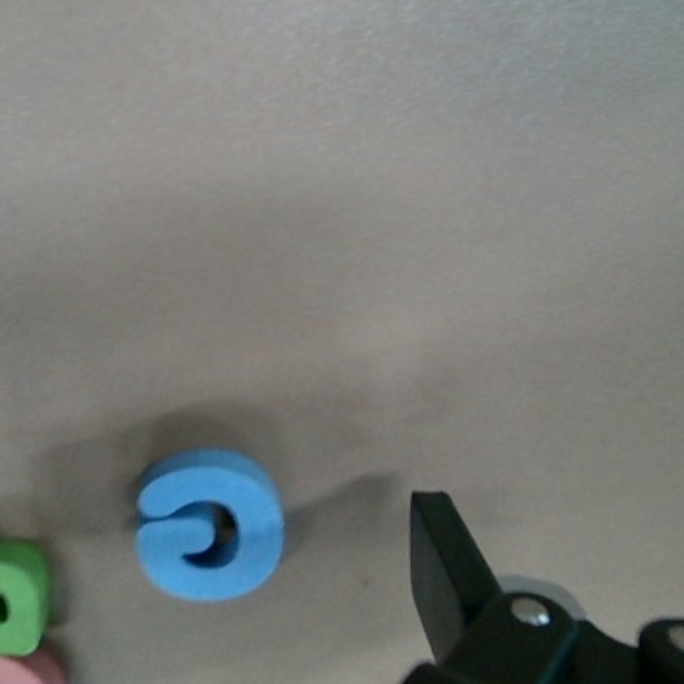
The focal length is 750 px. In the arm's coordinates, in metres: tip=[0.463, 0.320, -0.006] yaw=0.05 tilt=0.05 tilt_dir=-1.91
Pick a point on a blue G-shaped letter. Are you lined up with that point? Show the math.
Blue G-shaped letter: at (209, 503)
Going straight down, the gripper lands at: (199, 509)
Offset right in the image ≈ 0.002 m
Offset up in the image ≈ 0.002 m
Image right, in the arm's axes = (cos(yaw), sin(yaw)) = (cos(0.05), sin(0.05)) = (0.999, 0.050)
Image up, in the arm's axes = (-sin(yaw), cos(yaw)) = (-0.050, 0.999)
Move = offset right * image right + offset up * image up = 0.002 * (0.999, 0.050) + 0.002 * (-0.050, 0.999) = (0.002, 0.002) m
Target = tip + move = (0.463, 0.320) + (0.002, 0.002) = (0.465, 0.322) m
Distance to move = sqrt(0.002^2 + 0.002^2) = 0.003 m
Lined up (within 0.02 m)? 0.003 < 0.02, so yes
